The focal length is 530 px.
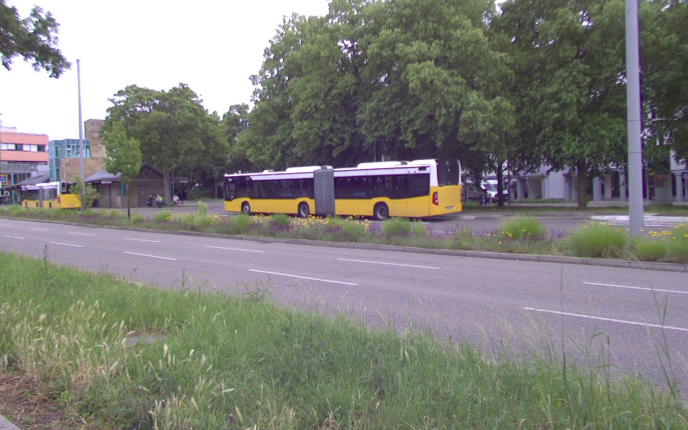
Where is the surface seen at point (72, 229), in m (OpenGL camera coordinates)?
(-16.28, -0.84, -30.87)

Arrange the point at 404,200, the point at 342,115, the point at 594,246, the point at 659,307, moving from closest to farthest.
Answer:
the point at 659,307
the point at 594,246
the point at 404,200
the point at 342,115

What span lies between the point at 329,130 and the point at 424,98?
29.6ft

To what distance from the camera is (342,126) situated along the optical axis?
3455cm

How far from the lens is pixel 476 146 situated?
1074 inches

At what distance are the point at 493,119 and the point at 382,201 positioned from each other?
684cm

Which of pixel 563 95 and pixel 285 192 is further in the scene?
pixel 285 192

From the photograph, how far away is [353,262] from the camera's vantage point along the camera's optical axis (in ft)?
43.1

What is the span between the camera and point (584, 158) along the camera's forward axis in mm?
28357

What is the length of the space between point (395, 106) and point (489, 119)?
5327 mm

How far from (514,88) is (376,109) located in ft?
26.0

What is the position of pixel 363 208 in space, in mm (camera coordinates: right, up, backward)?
(1001, 384, -28891)

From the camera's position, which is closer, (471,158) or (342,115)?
(471,158)

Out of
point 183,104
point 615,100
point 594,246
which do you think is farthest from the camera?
point 183,104

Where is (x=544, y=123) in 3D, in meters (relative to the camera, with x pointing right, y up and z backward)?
(10.86, 4.83, -29.37)

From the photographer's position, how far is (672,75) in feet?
87.5

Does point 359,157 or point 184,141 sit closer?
point 359,157

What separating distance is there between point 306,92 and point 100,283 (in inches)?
1105

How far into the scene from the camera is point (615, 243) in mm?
12914

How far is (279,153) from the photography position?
3870cm

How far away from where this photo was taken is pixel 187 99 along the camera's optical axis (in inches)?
2033

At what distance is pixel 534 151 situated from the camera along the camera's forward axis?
30956 millimetres

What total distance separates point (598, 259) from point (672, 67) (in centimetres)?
1968
